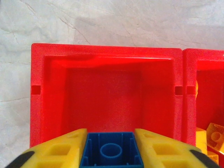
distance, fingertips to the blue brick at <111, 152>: 1.0cm
